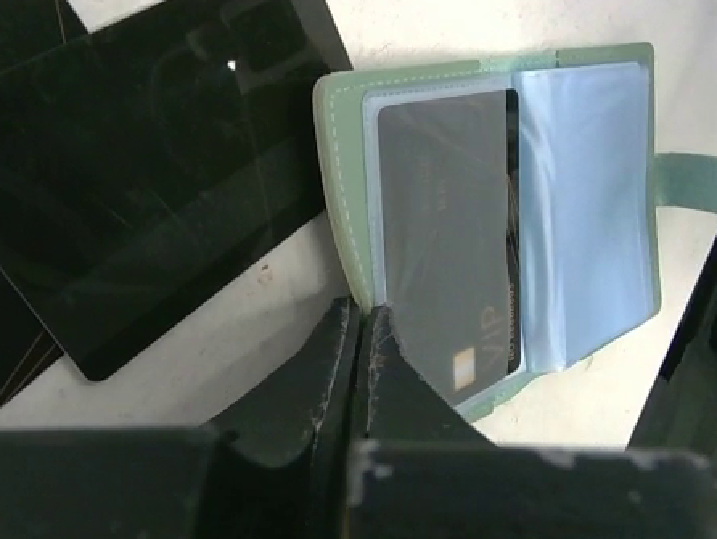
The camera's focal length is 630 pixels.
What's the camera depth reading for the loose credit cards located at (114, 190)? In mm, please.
~116 mm
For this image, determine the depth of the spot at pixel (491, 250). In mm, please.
~174 mm
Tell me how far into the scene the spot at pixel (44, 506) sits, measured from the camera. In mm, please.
~33 mm
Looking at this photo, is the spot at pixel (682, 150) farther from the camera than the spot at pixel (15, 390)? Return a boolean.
True
